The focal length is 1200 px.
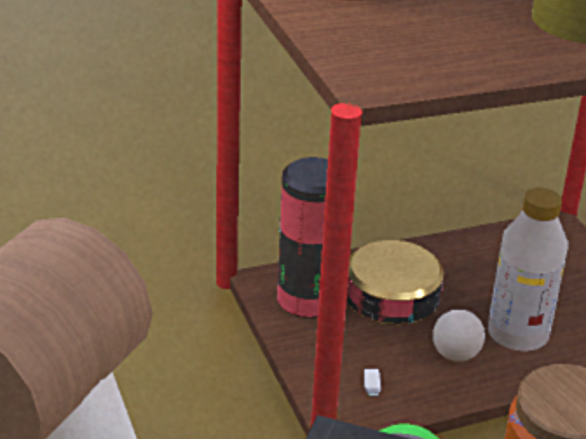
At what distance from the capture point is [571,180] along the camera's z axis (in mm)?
1161

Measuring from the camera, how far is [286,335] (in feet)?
3.32

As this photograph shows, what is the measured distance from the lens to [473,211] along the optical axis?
3.939ft

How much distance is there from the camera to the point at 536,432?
764mm

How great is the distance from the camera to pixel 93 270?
391 mm

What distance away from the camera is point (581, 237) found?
3.764 feet

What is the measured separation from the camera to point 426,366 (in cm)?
98.4
